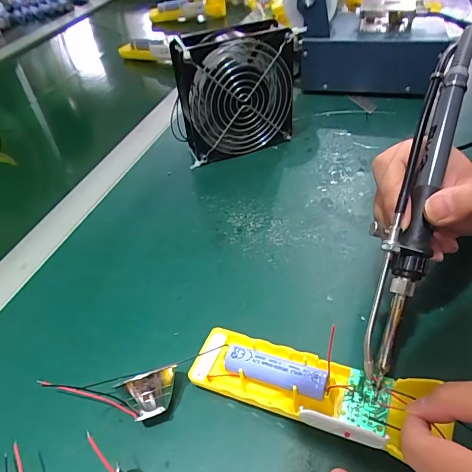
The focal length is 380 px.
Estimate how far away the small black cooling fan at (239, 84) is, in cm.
42.2
